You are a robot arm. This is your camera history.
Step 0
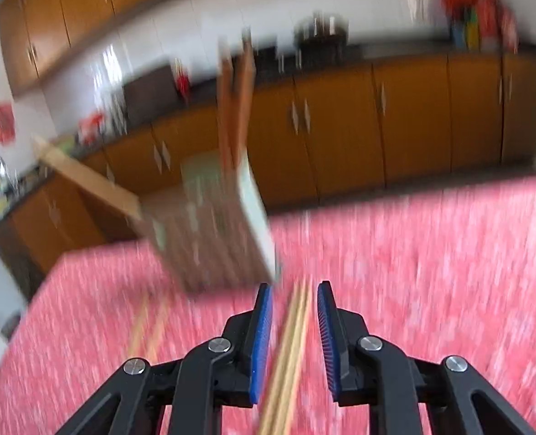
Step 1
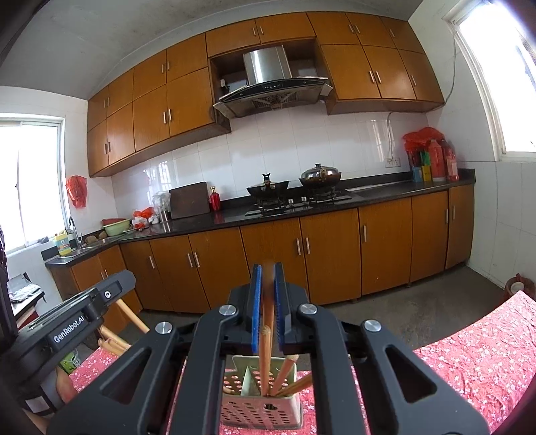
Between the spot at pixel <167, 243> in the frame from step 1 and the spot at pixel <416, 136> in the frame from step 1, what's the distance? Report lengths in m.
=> 2.273 m
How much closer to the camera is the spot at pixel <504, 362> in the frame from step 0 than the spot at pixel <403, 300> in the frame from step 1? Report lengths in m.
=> 1.015 m
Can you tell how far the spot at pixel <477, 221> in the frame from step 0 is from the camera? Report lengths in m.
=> 0.310 m
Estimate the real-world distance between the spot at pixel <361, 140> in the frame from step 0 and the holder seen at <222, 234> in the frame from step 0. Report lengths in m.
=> 1.227 m
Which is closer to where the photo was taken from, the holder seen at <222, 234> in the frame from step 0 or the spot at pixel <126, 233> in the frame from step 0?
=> the holder seen at <222, 234> in the frame from step 0
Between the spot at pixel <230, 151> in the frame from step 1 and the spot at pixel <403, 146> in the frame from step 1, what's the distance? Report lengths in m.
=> 1.656 m
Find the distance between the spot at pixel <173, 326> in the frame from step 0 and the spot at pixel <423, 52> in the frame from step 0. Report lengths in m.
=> 1.501 m
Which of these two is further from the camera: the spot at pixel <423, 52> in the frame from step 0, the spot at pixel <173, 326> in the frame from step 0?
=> the spot at pixel <423, 52> in the frame from step 0
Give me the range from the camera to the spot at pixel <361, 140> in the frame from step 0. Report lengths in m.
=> 1.317 m
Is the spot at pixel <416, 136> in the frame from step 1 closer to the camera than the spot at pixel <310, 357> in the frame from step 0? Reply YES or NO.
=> NO
